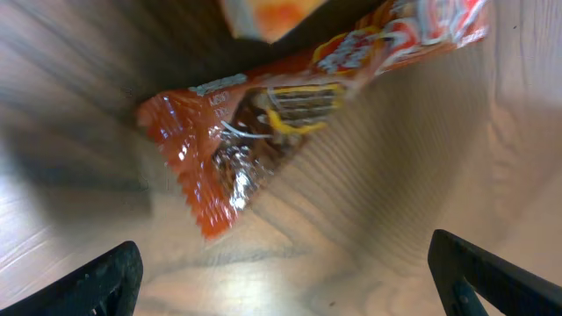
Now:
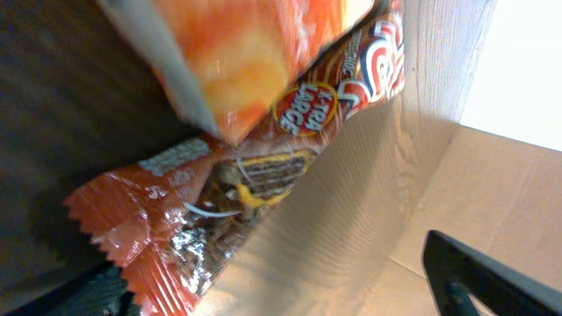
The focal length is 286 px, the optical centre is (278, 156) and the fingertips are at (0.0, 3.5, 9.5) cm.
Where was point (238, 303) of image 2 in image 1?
[292, 247]
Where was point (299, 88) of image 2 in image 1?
[346, 35]
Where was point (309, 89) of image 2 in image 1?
[355, 35]
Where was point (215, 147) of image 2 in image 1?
[252, 78]
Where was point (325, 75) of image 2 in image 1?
[373, 20]
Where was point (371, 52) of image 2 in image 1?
out of view
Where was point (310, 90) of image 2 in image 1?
[356, 36]
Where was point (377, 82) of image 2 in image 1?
[434, 22]
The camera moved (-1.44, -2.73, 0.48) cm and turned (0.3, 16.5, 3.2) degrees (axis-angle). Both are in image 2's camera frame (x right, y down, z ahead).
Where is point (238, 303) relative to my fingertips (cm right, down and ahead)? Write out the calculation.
Match in image 1: (292, 247)
Lens distortion: small
With the camera's turn undone = (292, 247) rotated by (-0.3, -16.5, -3.2) degrees = (214, 252)
Parallax in y = 252 − 303 = -51 px
Pixels from centre = 252 − 156 = 96 px
Depth = (focal length × move down − pixels from centre × move ahead) ÷ parallax = (286 × (-2.73) − 96 × 0.48) ÷ (-51) = (-780.78 − 46.08) ÷ (-51) = -826.86 ÷ (-51) = 16.2 cm
Right of the camera = (x − centre x) × depth ÷ focal length = (238 − 278) × 16.2 ÷ 286 = -2.3 cm
Down from the camera = (y − centre y) × depth ÷ focal length = (303 − 156) × 16.2 ÷ 286 = 8.3 cm
Offset = (right, down, depth) − fingertips = (-2.3, 8.3, 16.2) − (0.0, 3.5, 9.5) = (-2.3, 4.8, 6.7) cm
Between the fingers? no
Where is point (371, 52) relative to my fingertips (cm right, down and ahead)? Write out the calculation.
Match in image 1: out of view, so can't triangulate
Depth by eye ≈ 12.6 cm
Right of the camera = (x − centre x) × depth ÷ focal length = (371 − 278) × 12.6 ÷ 286 = 4.1 cm
Down from the camera = (y − centre y) × depth ÷ focal length = (52 − 156) × 12.6 ÷ 286 = -4.6 cm
Offset = (right, down, depth) − fingertips = (4.1, -4.6, 12.6) − (0.0, 3.5, 9.5) = (4.1, -8.1, 3.1) cm
Between the fingers? no
